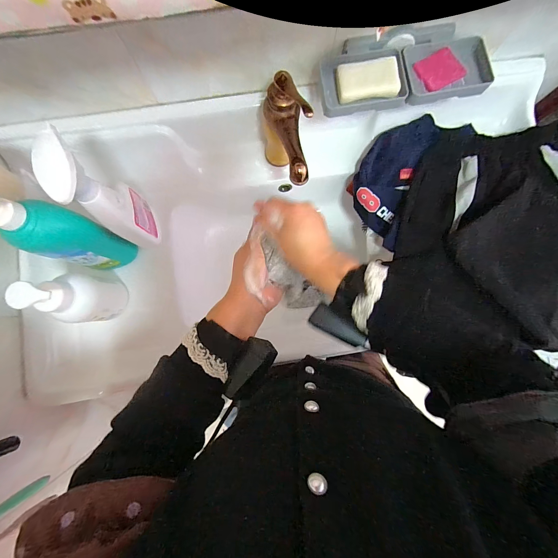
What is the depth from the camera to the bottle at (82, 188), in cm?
41.9
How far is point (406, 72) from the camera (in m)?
0.41
